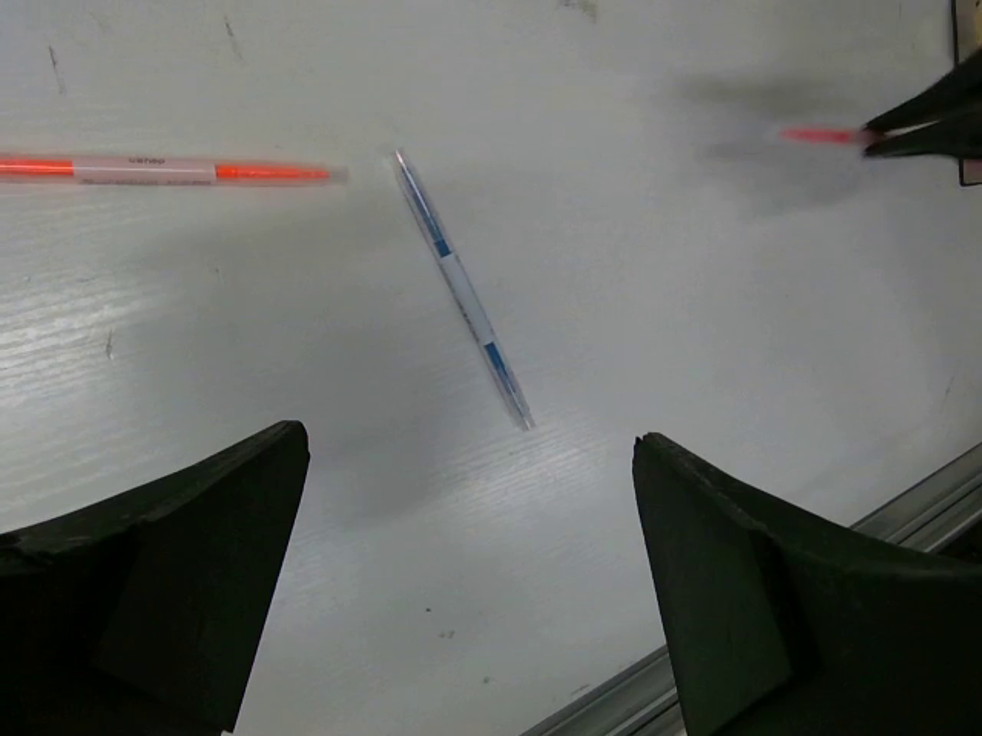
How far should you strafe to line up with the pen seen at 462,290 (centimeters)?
Estimate: 0.9 cm to the left.
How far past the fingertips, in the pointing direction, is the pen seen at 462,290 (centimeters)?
About 13.7 cm.
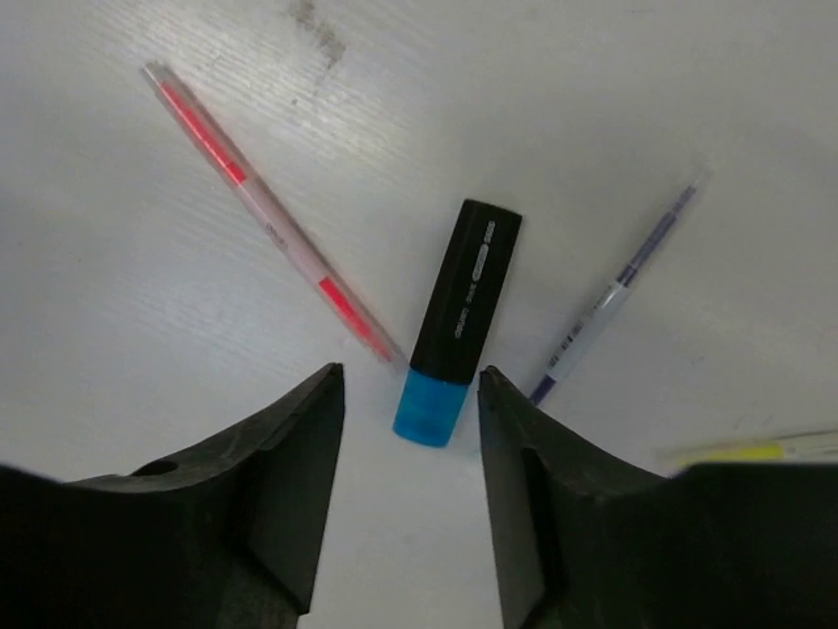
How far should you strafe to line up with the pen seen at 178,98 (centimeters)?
Estimate: 9.1 cm to the left.
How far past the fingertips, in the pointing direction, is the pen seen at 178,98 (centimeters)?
About 10.4 cm.
